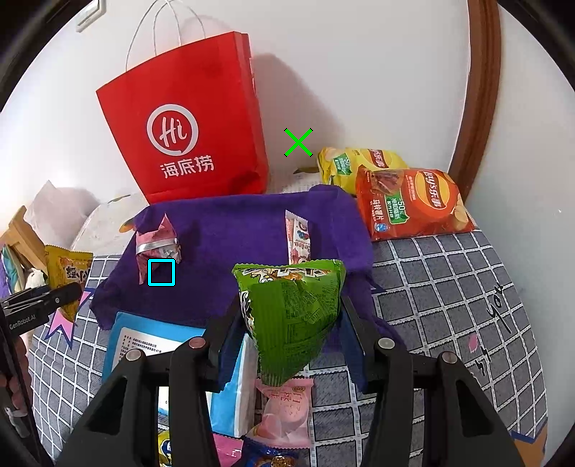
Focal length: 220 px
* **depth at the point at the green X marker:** 41 centimetres
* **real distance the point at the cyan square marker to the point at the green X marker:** 34 centimetres
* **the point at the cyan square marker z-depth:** 27 centimetres
